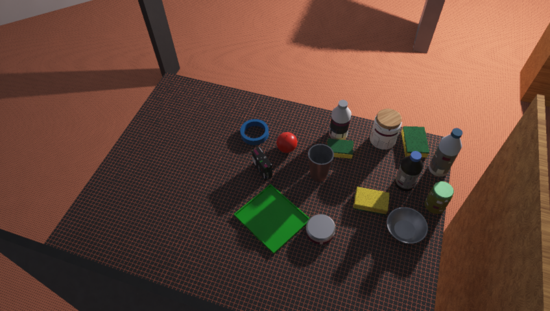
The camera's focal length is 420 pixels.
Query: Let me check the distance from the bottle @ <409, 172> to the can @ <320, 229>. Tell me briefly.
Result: Around 0.31 m.
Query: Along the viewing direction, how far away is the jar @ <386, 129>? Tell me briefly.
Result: Maybe 1.34 m.
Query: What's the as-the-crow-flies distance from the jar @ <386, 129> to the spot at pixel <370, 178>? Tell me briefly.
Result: Looks like 0.17 m.
